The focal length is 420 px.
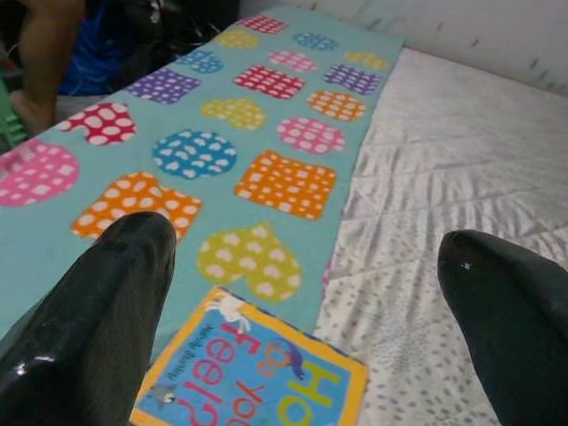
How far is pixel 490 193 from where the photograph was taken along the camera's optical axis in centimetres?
76.4

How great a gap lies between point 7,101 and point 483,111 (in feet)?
4.051

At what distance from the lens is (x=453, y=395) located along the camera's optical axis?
0.438 meters

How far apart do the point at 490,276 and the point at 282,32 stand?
48.67 inches

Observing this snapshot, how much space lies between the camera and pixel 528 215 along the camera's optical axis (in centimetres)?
73.1

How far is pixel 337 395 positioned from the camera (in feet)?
1.337

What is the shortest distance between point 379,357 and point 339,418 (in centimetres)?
9.4

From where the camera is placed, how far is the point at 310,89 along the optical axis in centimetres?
94.8

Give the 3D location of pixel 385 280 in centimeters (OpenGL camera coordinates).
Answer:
(13.2, -8.8, -54.9)

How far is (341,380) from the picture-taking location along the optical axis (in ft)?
1.387

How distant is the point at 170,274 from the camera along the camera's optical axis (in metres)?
0.103

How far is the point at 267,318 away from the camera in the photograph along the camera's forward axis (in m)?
0.456

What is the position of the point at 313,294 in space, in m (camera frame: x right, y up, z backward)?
(0.036, -0.099, -0.506)

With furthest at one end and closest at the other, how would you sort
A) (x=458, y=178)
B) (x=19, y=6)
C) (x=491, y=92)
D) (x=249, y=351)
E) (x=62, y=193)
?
(x=491, y=92) > (x=19, y=6) > (x=458, y=178) > (x=62, y=193) > (x=249, y=351)

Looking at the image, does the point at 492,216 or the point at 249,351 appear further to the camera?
the point at 492,216

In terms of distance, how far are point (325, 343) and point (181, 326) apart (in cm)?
15.3

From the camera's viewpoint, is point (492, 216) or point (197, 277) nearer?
point (197, 277)

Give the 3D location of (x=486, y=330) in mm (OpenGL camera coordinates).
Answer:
(40, -23, -82)

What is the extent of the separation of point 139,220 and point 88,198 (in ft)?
1.697

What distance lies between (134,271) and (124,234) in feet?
0.040

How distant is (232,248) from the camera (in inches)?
21.16

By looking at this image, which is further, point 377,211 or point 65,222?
point 377,211

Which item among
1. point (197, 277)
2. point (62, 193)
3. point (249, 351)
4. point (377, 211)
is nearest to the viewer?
point (249, 351)
